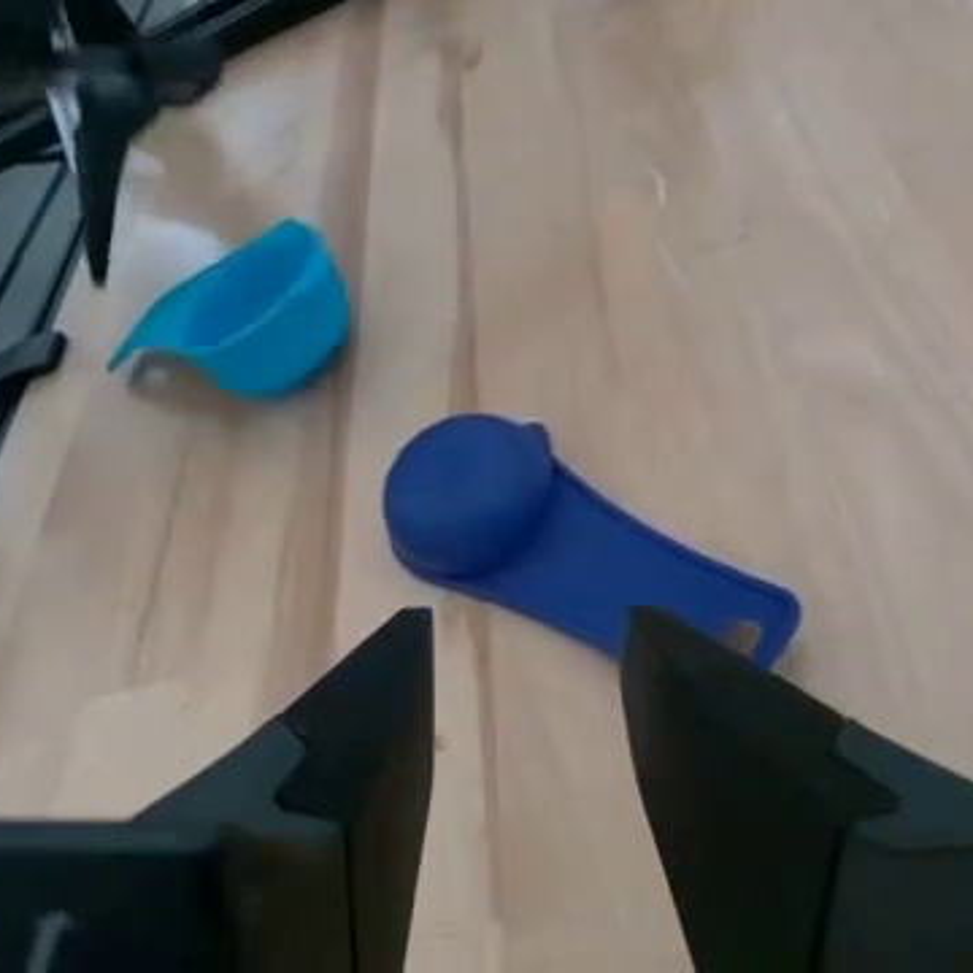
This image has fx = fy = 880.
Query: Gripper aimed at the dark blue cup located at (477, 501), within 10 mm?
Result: No.
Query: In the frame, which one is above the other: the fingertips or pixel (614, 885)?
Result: The fingertips.
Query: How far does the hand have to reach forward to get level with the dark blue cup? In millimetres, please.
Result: 124
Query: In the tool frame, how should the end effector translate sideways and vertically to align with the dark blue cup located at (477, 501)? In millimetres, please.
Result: left: 1, then down: 29
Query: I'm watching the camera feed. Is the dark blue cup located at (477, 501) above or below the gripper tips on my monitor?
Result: Above.
